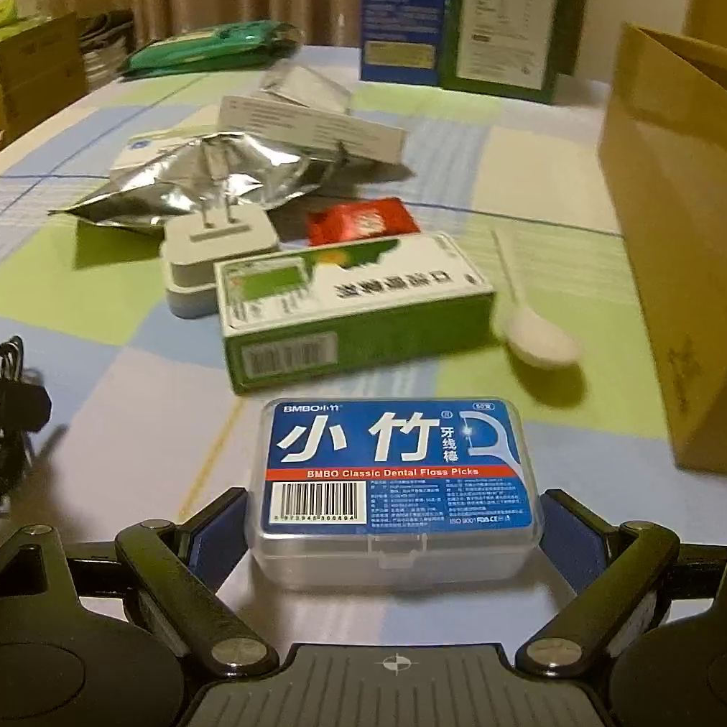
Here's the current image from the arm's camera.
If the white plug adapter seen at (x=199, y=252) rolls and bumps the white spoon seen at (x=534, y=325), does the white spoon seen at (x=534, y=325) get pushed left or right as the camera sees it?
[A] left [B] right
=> B
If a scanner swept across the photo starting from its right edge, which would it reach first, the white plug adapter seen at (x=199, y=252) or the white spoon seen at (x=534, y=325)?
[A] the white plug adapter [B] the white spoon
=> B
